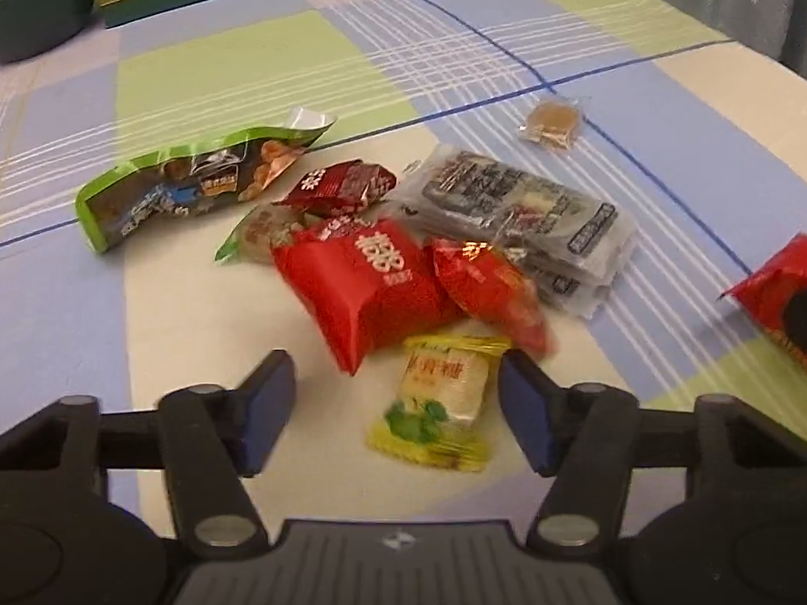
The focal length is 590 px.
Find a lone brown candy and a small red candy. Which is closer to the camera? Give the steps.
Lone brown candy: pixel (554, 121), depth ≈ 25.9 cm
Small red candy: pixel (488, 289), depth ≈ 16.4 cm
Comparison: 16.4 < 25.9
Closer: small red candy
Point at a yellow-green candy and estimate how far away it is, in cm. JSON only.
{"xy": [441, 403], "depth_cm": 15.1}
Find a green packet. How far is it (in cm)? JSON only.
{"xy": [194, 187], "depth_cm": 22.2}
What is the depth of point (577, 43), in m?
0.339
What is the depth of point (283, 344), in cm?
18.5
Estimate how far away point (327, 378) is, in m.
0.174
